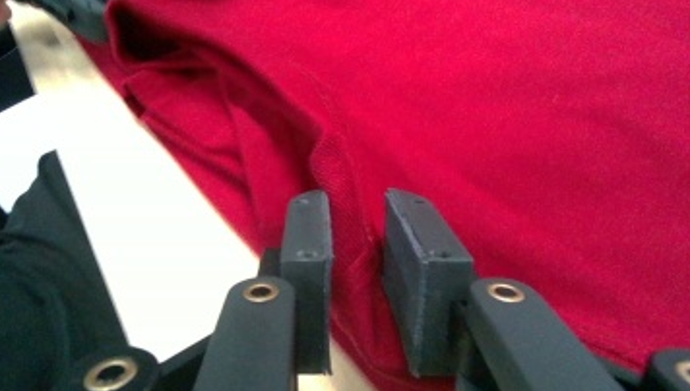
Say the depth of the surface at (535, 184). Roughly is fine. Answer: 0.16 m
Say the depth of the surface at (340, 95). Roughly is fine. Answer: 0.20 m
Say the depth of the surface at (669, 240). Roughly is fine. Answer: 0.13 m
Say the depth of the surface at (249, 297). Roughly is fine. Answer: 0.07 m
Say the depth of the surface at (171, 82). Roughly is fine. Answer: 0.23 m
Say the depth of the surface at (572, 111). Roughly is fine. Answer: 0.18 m
